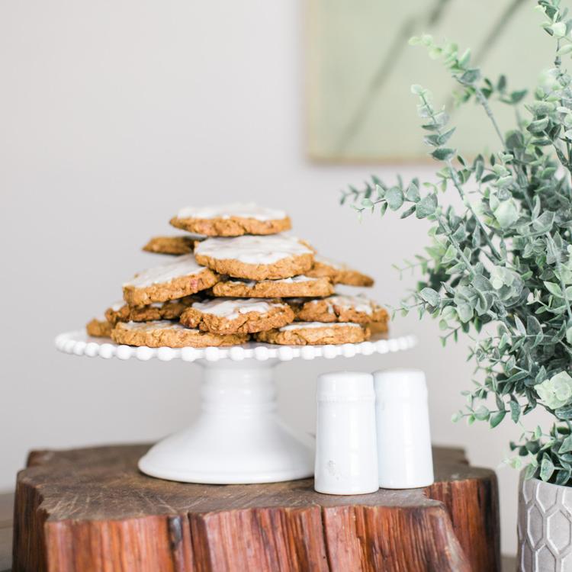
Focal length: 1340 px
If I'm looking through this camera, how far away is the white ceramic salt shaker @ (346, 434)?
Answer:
~98.1 cm
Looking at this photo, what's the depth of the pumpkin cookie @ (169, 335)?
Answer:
~99.6 cm
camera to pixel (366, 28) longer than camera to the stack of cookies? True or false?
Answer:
true
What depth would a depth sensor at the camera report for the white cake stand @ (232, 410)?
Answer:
~107.5 cm
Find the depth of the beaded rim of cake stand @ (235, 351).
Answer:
~97.6 cm
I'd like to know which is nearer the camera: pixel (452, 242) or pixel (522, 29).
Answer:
pixel (452, 242)
